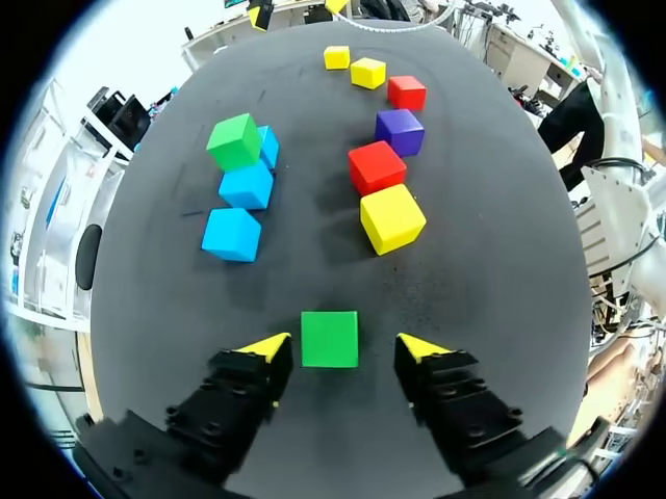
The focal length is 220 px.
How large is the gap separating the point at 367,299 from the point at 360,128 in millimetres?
157

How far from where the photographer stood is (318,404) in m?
0.122

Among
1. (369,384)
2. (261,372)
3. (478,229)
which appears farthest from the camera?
(478,229)

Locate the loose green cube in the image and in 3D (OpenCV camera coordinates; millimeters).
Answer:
(330, 339), at (-7, 45, 108)

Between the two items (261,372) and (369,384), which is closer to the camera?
(261,372)

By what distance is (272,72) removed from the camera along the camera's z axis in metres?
0.246

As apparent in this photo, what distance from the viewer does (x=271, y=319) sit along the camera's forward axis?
0.142 meters

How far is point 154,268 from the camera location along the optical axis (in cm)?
16.2

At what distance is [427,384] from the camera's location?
0.070m

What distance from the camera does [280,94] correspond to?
219 mm

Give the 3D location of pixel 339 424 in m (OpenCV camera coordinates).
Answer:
(-0.002, 0.117, 0.116)

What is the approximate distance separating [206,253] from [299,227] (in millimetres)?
86

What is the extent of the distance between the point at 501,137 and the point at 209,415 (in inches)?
12.43

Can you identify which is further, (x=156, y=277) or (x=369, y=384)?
(x=156, y=277)

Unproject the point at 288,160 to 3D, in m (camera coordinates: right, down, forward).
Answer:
(-0.049, -0.084, 0.180)

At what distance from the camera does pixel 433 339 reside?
0.424 ft

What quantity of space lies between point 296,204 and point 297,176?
0.091ft

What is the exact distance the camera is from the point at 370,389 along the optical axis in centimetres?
12.3
